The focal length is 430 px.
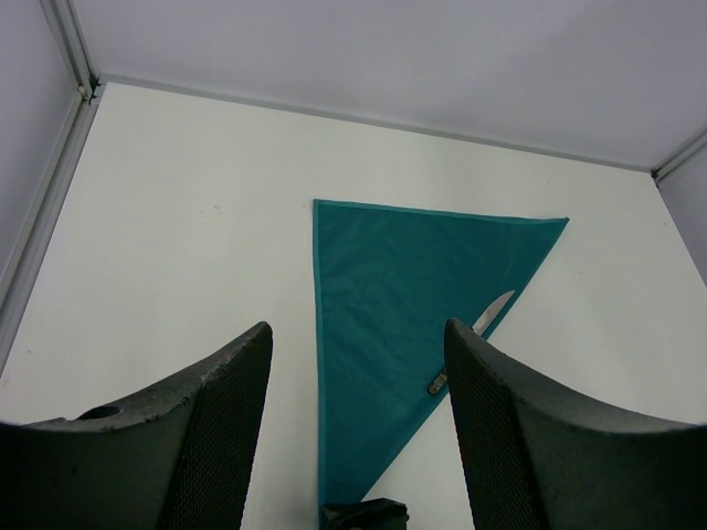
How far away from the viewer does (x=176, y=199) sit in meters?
0.621

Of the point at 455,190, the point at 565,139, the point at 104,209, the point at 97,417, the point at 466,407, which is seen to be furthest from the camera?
the point at 565,139

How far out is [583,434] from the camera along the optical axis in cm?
5.7

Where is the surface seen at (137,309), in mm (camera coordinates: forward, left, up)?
(532, 275, -52)

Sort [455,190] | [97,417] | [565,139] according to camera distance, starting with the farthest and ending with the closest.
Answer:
[565,139] > [455,190] > [97,417]

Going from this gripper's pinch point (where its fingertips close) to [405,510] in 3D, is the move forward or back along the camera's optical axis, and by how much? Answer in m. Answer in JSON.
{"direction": "forward", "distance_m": 0.262}

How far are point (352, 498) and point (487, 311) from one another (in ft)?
1.084

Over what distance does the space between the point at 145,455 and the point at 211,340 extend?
503 millimetres

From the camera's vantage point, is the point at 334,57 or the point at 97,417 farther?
the point at 334,57

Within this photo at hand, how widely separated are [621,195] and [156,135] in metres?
0.892

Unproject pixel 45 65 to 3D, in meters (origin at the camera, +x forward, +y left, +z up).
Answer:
(0.599, 0.439, 0.282)

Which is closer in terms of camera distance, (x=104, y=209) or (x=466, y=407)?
(x=466, y=407)

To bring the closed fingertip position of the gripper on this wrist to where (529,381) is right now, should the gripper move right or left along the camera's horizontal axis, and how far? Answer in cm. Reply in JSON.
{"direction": "right", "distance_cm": 3.8}

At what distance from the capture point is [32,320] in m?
0.497

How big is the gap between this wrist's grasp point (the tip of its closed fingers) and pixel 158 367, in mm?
438

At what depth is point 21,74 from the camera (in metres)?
0.540

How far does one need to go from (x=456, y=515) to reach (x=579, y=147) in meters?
0.770

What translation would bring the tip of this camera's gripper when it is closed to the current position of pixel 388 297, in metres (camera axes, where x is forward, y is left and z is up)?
(0.483, -0.043, -0.026)

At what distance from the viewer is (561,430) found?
2.47 inches

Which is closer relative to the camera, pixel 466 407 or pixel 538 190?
pixel 466 407

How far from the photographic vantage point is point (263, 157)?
27.51 inches

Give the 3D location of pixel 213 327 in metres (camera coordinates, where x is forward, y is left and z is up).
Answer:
(0.545, 0.184, -0.076)

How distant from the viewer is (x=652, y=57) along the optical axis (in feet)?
2.427

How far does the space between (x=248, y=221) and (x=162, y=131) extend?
0.210 metres

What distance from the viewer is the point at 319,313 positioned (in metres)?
0.591

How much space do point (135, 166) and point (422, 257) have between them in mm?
452

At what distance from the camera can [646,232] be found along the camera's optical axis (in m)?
0.858
